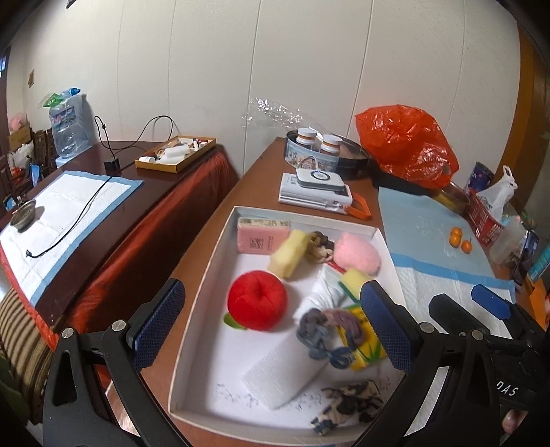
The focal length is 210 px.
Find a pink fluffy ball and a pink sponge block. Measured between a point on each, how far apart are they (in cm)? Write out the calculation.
Pink fluffy ball: pixel (358, 253), depth ≈ 28.5 cm
Pink sponge block: pixel (263, 236), depth ≈ 29.2 cm
Gap across the image ≈ 13.8 cm
Depth gap = 29.2 - 28.5 = 0.7 cm
Distance = √(gap across the image² + depth gap²) = √(13.8² + 0.7²) = 13.8 cm
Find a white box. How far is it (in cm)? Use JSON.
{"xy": [220, 248], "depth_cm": 28.3}
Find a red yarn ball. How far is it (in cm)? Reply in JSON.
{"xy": [257, 300], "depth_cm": 20.7}
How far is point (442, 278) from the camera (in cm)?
30.9
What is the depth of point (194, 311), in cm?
19.7
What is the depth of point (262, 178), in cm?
49.5
